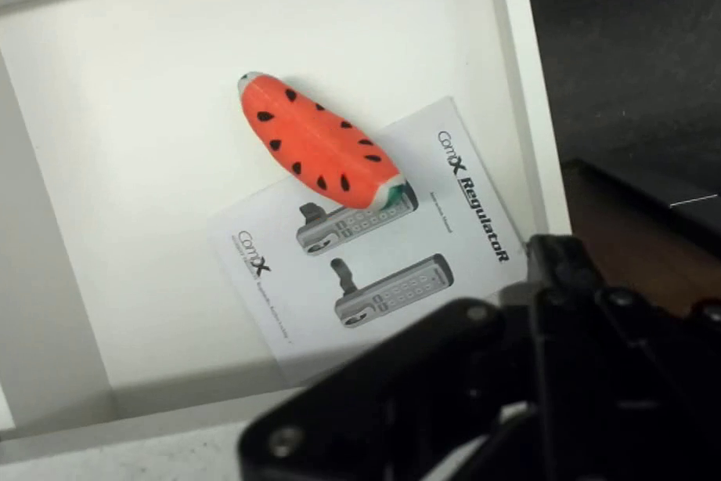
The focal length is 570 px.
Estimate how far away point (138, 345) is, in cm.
45.8
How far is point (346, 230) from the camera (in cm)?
44.1
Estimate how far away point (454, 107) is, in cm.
42.1
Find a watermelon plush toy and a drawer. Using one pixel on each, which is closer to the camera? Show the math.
Watermelon plush toy: at (321, 146), depth ~ 38.4 cm
Drawer: at (102, 146), depth ~ 43.5 cm
Comparison: 38.4 < 43.5
Closer: watermelon plush toy
